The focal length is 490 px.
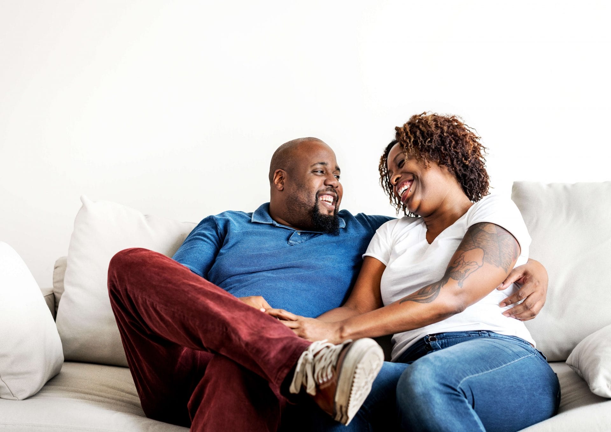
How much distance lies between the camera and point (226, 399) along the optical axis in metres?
1.03

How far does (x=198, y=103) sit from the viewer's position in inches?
94.8

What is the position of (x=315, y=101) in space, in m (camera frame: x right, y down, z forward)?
(0.05, -0.55, 2.36)

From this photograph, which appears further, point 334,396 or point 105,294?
point 105,294

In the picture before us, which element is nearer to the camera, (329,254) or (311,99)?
(329,254)

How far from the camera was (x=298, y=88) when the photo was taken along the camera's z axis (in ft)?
7.79

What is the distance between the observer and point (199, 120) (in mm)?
2406

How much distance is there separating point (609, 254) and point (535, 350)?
0.55m

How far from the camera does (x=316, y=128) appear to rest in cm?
234

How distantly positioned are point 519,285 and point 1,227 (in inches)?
92.7

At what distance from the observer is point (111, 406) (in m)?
1.31

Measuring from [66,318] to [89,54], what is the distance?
1.38 meters

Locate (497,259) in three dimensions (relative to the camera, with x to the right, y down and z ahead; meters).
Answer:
(0.49, 0.11, 1.27)

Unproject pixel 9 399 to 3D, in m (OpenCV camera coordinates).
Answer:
(-0.80, 0.49, 1.32)

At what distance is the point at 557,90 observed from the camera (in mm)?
2238

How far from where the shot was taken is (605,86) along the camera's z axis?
2.22 metres

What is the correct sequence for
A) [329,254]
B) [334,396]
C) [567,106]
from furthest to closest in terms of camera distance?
[567,106], [329,254], [334,396]

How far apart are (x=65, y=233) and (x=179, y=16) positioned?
122 cm

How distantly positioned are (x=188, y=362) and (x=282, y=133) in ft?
4.46

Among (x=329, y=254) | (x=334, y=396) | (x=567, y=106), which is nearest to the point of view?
(x=334, y=396)

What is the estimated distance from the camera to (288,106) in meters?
2.37

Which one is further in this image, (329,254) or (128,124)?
(128,124)

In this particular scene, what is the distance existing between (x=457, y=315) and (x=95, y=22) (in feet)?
7.33
